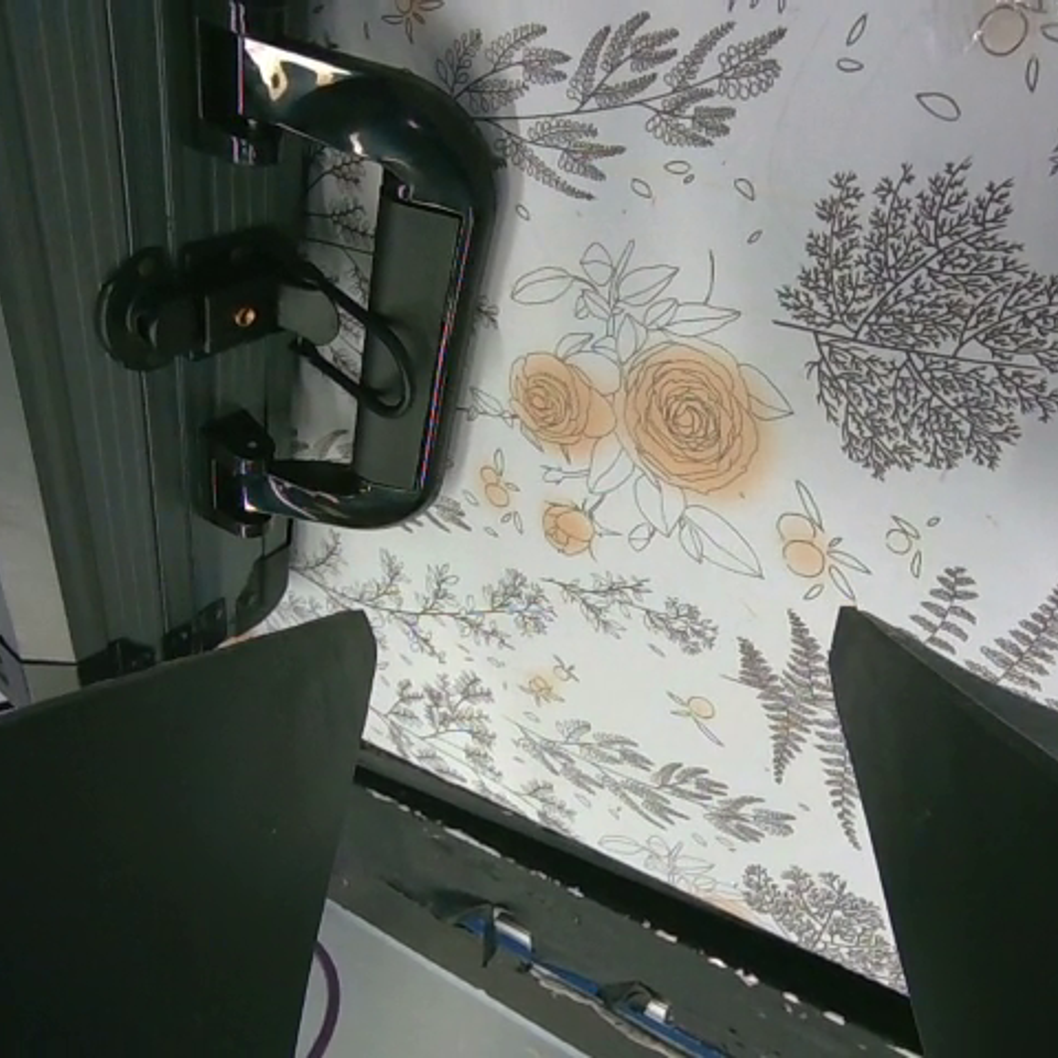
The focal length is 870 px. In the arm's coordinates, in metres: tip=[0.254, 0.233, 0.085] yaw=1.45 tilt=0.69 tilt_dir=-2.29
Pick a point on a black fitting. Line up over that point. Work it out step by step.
Black fitting: at (195, 309)
Going straight down, the gripper lands at: (778, 475)
Error right in the picture: about -0.135 m
Error up in the picture: about 0.032 m
Picture right, in the arm's axes = (cos(yaw), sin(yaw)) = (cos(1.45), sin(1.45)) = (0.121, 0.993)
Picture up, in the arm's axes = (-sin(yaw), cos(yaw)) = (-0.993, 0.121)
Move = error right * picture right + error up * picture up = -0.135 * (0.121, 0.993) + 0.032 * (-0.993, 0.121) = (-0.048, -0.130) m
New position = tip + move = (0.254, 0.233) + (-0.048, -0.130) = (0.206, 0.103) m
Length of the move = sqrt((-0.048)^2 + (-0.130)^2) = 0.139 m
Lined up before moving (within 0.02 m)? 0.139 >= 0.02, so no
